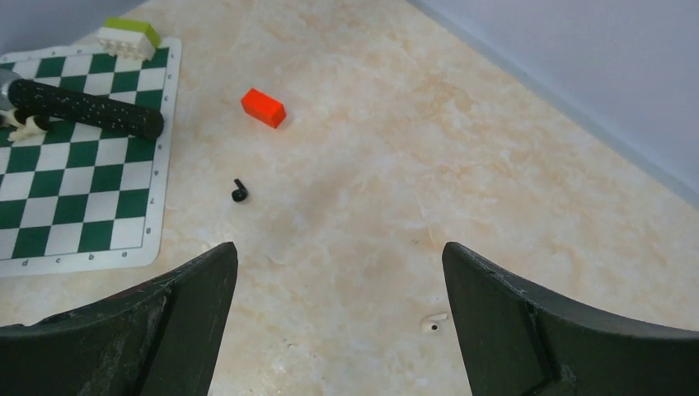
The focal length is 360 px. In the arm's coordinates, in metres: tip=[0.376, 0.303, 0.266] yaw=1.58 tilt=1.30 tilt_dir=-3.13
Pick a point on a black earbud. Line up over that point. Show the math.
Black earbud: at (239, 194)
Going straight down, the gripper lands at: (344, 319)
Error right in the image ≈ -0.124 m
Error up in the image ≈ 0.139 m
Image right, in the arm's axes = (cos(yaw), sin(yaw)) = (cos(1.58), sin(1.58)) = (-0.009, 1.000)
Image up, in the arm's axes = (-sin(yaw), cos(yaw)) = (-1.000, -0.009)
Move = error right · image right + error up · image up = -0.124 · (-0.009, 1.000) + 0.139 · (-1.000, -0.009) = (-0.138, -0.125) m
Goal = tip + move = (0.376, 0.303) + (-0.138, -0.125) = (0.238, 0.178) m
Length of the move = √((-0.138)² + (-0.125)²) = 0.186 m
Lined up already (within 0.02 m)? 0.186 ≥ 0.02, so no
